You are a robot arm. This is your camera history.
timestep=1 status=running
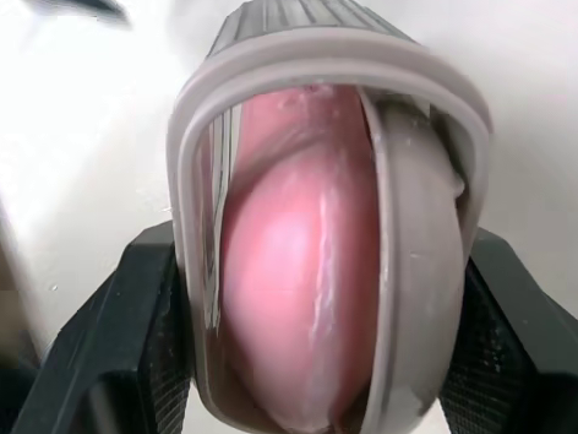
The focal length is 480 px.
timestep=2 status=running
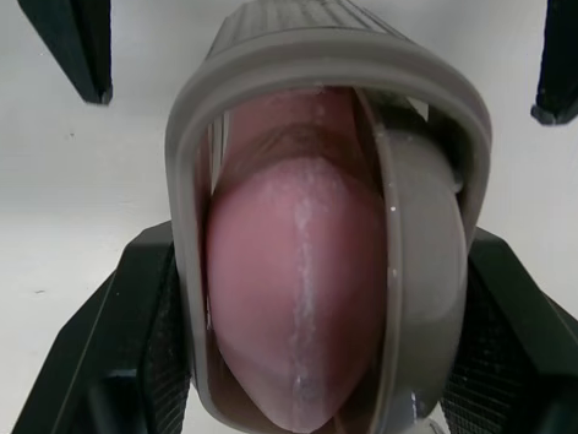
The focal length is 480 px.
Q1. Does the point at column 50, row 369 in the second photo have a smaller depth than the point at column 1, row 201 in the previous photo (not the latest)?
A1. Yes.

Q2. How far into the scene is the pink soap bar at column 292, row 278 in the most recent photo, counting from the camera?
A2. 5.8 cm.

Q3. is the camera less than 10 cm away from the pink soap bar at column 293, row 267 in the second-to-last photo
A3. Yes.

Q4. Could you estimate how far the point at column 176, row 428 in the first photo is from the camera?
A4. 6.7 cm.

